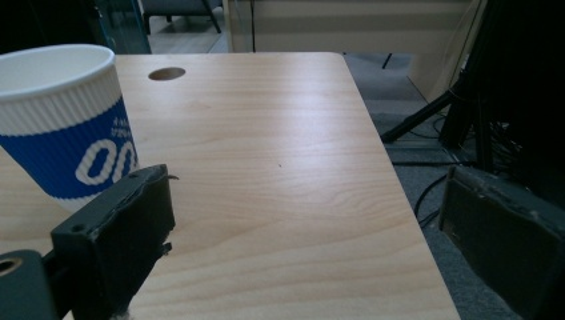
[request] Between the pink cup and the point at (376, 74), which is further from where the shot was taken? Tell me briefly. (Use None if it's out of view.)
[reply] None
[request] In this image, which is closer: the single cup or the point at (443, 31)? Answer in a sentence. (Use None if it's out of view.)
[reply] Between the single cup and the point at (443, 31), the lens is nearest to the single cup.
